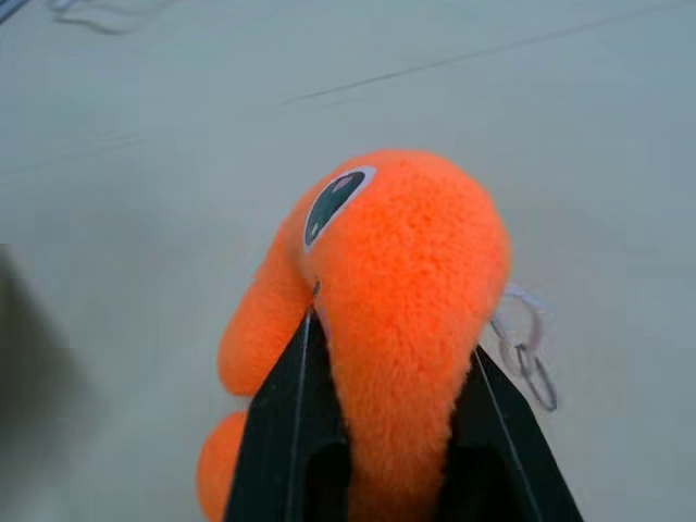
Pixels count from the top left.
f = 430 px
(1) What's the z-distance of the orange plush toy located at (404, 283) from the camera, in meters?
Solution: About 0.062 meters.
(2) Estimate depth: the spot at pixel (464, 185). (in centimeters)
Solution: About 7.6 centimeters.
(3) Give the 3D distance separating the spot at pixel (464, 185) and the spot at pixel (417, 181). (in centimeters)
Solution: About 0.9 centimeters.
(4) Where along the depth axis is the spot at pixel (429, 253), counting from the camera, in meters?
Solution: About 0.065 meters.
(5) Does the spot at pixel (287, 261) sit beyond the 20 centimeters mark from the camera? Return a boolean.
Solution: False
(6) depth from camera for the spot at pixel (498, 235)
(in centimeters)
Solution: About 7.4 centimeters.
